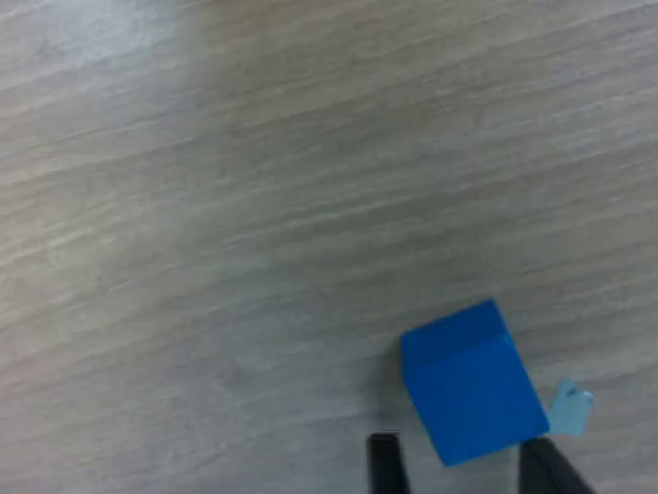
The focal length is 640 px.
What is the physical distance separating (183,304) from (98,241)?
0.03 meters

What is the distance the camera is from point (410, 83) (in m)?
0.15

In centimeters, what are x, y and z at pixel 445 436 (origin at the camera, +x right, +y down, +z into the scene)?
(2.6, 4.3, 14.6)

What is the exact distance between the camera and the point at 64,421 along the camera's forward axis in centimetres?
18.6

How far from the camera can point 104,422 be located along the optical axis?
185 mm

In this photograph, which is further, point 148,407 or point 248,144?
point 148,407

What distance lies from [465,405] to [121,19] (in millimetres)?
120

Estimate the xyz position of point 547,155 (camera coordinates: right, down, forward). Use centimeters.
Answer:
(5.2, -2.2, 15.4)

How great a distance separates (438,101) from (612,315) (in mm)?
68

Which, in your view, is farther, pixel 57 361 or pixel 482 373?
pixel 57 361

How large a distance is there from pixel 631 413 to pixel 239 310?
0.10m

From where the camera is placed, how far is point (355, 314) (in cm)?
16.9

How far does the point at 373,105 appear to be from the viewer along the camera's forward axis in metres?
0.15

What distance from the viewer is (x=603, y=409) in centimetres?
16.8

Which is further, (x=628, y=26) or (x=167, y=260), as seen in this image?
(x=167, y=260)

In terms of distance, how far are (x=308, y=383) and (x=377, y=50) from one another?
88 millimetres

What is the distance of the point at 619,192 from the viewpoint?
6.06 inches

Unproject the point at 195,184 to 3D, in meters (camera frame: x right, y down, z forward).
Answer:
(-0.034, -0.016, 0.164)

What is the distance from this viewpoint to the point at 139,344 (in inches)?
6.98

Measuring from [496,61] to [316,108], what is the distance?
4.3 centimetres

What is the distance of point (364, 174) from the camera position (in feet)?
0.52
